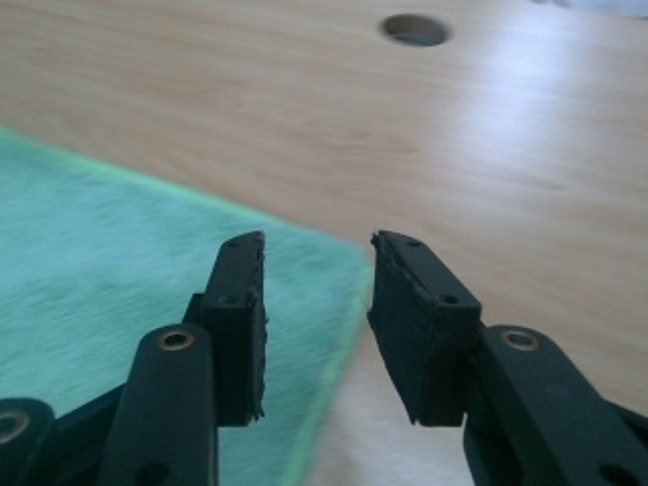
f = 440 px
Which one's further back, the point at 491,160 or the point at 543,448?
point at 491,160

Is the point at 179,333 farther from the camera than the point at 316,432, or is it the other way around?
point at 316,432

Depth estimate for the point at 118,244, please. Answer in meters. Leave out the unit.
0.18

Any idea how far the point at 179,333 is from the point at 389,102? Answer in meters. Leave out the unit.
0.22

Is the gap between the camera and the point at 590,280 smaller than 0.08 meters?
No

Distance of the point at 389,102 from the lens? Answer in meters. Leave out the unit.
0.26

